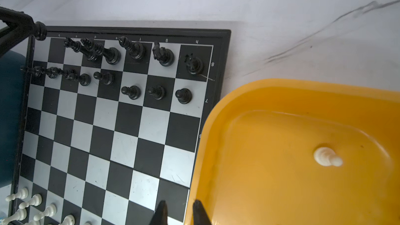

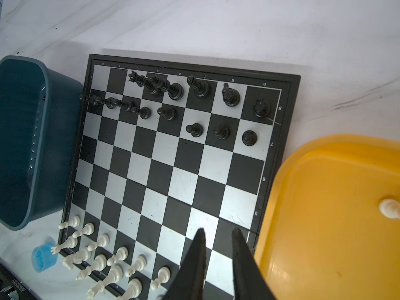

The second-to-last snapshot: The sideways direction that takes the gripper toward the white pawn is right.
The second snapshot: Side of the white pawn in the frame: left.
